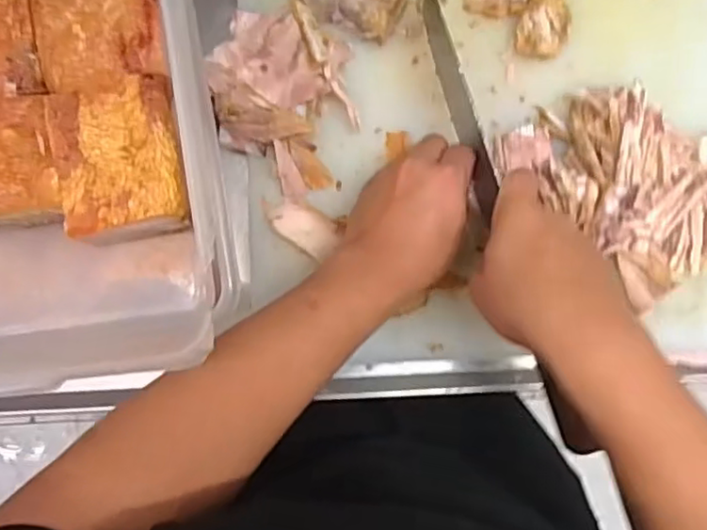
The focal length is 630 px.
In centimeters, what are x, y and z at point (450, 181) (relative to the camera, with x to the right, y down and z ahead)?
(6.3, -5.6, 41.6)

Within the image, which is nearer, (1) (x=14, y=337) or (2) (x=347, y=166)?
(1) (x=14, y=337)

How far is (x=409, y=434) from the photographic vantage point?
1.607ft

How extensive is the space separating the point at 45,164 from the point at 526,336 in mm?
290

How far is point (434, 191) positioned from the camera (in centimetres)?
41.3

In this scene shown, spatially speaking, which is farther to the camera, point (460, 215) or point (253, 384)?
point (460, 215)

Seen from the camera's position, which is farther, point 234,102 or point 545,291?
point 234,102

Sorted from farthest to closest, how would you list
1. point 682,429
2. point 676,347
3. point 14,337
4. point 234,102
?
point 676,347, point 234,102, point 14,337, point 682,429

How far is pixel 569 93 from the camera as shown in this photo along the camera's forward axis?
1.631 feet

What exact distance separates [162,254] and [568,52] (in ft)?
1.13

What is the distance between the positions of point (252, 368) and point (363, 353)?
0.558ft

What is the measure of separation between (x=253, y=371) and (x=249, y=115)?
0.20 meters

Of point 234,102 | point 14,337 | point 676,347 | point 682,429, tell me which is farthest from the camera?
point 676,347

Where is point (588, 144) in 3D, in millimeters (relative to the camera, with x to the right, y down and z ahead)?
(172, -90, 475)

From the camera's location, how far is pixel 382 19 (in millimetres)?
466

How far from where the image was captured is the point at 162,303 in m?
0.38

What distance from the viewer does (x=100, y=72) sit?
34.5 cm

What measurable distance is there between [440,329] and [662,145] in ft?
0.70

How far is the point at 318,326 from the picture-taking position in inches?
14.93

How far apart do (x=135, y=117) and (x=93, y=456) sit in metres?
0.18

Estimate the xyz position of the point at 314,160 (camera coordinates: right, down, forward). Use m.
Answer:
(-0.030, -0.080, 0.474)

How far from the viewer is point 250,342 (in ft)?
1.20

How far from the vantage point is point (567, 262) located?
1.215 feet
